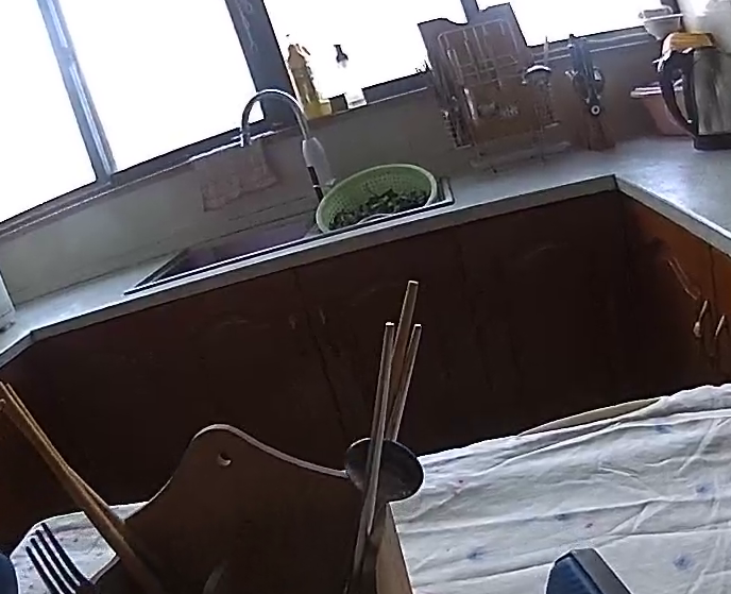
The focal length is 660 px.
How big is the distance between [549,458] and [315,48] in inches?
65.10

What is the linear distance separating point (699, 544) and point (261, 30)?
1.976 m

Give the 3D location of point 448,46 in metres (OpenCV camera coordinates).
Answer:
(0.232, -0.659, 1.630)

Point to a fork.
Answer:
[55,570]

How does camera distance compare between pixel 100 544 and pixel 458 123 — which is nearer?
pixel 100 544

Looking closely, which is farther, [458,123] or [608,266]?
[458,123]

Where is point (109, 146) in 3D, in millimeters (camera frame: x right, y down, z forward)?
(-882, -549, 2145)

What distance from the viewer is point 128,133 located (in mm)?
2127

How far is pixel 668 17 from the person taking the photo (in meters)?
1.684

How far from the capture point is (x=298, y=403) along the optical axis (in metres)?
1.518

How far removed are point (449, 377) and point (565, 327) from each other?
283mm

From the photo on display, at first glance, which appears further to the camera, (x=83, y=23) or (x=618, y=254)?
(x=83, y=23)

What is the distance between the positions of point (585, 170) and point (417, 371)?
58.8 cm

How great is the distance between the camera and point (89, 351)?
151.1 centimetres

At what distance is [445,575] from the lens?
1.372 ft

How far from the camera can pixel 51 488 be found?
1.443 metres

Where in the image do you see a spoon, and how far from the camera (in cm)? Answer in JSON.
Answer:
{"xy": [393, 469], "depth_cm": 26.7}

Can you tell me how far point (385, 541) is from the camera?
276 mm

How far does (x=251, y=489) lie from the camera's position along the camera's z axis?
30.2cm
